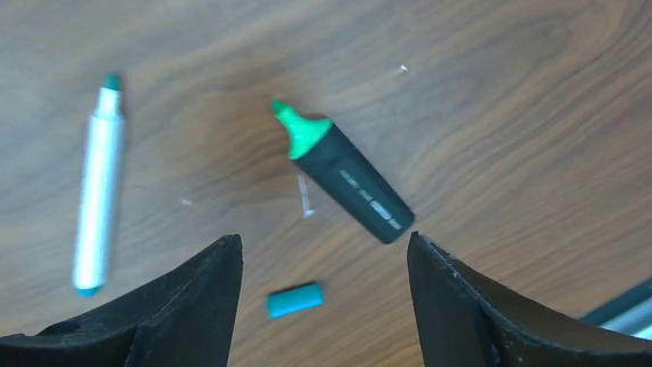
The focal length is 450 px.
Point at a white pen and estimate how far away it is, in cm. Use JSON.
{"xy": [97, 187], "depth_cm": 21.1}
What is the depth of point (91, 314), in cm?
8.3
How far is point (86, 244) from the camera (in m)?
0.22
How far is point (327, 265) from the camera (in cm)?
25.5
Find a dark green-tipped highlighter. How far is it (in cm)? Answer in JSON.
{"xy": [347, 174], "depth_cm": 22.4}
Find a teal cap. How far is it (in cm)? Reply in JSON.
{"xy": [296, 299], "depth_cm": 24.9}
